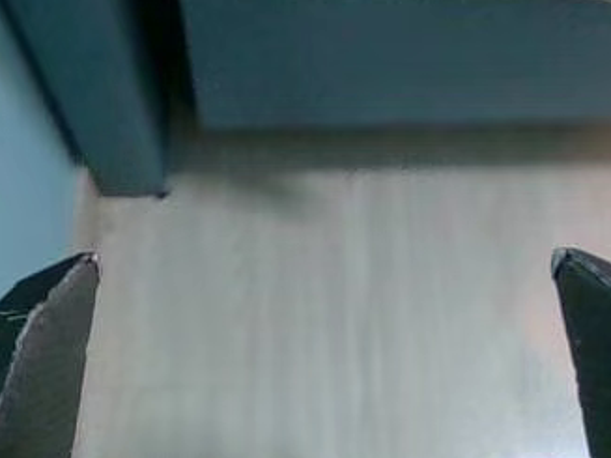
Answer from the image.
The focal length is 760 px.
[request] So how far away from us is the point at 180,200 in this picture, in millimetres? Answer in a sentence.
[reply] Along the camera's viewing axis, the point at 180,200 is 783 mm out.
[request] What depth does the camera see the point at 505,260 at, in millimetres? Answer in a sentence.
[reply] From the viewpoint of this photo, the point at 505,260 is 777 mm away.
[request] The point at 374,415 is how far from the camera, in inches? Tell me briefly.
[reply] The point at 374,415 is at a depth of 27.6 in.
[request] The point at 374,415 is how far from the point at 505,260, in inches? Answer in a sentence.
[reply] The direct distance between the point at 505,260 and the point at 374,415 works out to 8.1 in.
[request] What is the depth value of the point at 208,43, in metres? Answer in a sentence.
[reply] From where the picture was taken, the point at 208,43 is about 0.572 m away.
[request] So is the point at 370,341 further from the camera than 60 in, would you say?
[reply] No.
